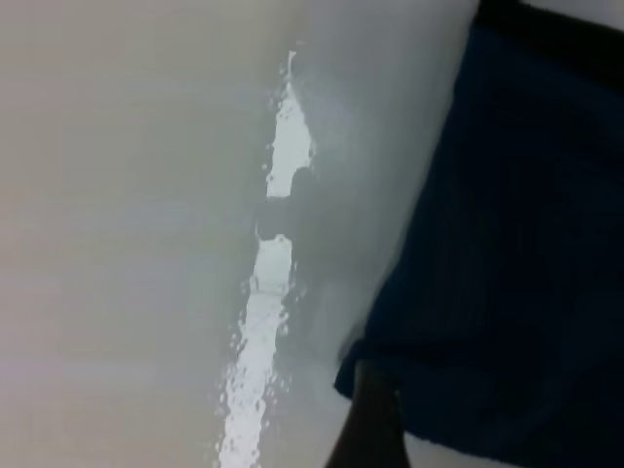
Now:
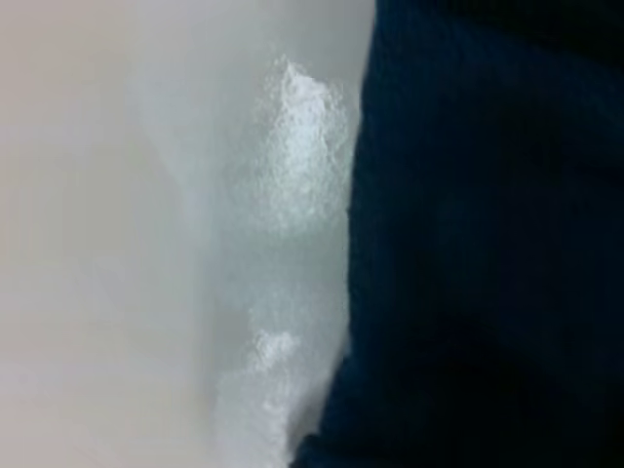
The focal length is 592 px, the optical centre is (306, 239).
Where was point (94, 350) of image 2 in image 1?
[220, 274]
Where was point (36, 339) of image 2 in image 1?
[179, 263]
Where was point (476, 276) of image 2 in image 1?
[499, 236]
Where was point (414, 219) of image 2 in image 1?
[459, 194]
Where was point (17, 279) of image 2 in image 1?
[173, 217]
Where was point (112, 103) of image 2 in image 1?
[259, 98]
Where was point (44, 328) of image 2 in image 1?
[186, 255]
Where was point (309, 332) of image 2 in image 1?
[375, 272]
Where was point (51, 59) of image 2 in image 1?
[222, 64]
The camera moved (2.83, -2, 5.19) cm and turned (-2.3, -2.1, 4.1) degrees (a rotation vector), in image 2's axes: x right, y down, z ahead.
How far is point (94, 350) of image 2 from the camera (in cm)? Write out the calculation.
Match in image 1: (220, 274)
Lens distortion: small
Without the rotation = (220, 274) rotated by (2.3, 2.1, -4.1) degrees = (244, 255)
Shift in x = 244 - 94 = 150 px
Pixels from centre = 244 - 306 = -62 px
Depth = (focal length * move right - pixels from centre * move ahead) / shift = (592 * 2.83 - (-62) * 5.19) / 150 = (1675.36 - (-321.78)) / 150 = 1997.14 / 150 = 13.3 cm
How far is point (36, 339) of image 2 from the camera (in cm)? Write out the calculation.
Match in image 1: (179, 263)
Lens distortion: small
Without the rotation = (179, 263) rotated by (2.3, 2.1, -4.1) degrees = (203, 247)
Shift in x = 203 - 36 = 167 px
Pixels from centre = 203 - 306 = -103 px
Depth = (focal length * move right - pixels from centre * move ahead) / shift = (592 * 2.83 - (-103) * 5.19) / 167 = (1675.36 - (-534.57)) / 167 = 2209.93 / 167 = 13.2 cm
